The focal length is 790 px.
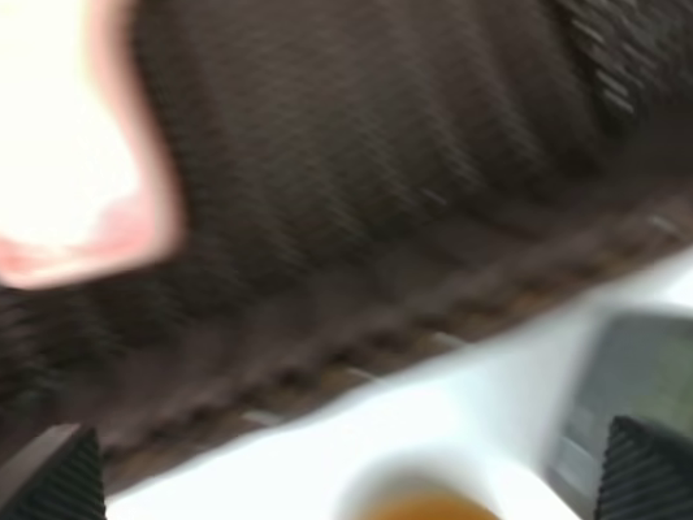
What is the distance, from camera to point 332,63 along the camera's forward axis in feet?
0.84

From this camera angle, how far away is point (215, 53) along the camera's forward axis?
0.26 metres

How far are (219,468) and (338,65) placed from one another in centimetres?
15.2

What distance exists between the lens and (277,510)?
0.29 metres

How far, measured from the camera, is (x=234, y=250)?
0.859 ft

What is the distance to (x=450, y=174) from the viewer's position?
0.26 m

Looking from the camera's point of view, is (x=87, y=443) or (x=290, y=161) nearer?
(x=87, y=443)

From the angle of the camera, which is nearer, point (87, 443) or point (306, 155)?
point (87, 443)

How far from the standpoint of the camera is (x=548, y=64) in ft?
0.84

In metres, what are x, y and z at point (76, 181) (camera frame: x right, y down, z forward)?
(-0.079, -0.023, 0.228)

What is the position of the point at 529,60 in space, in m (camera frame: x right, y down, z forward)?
(0.058, -0.064, 0.256)

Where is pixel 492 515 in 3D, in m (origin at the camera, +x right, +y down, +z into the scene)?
(0.051, 0.090, 0.284)

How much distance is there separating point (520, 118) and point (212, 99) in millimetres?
100

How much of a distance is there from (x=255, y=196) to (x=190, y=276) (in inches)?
1.35

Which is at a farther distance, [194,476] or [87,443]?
[194,476]

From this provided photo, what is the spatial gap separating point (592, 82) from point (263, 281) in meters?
0.12

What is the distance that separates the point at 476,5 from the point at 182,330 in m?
0.14

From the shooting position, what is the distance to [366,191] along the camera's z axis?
26.0cm

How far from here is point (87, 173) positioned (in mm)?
229

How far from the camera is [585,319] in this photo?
0.29m

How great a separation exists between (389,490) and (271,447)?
0.05 metres
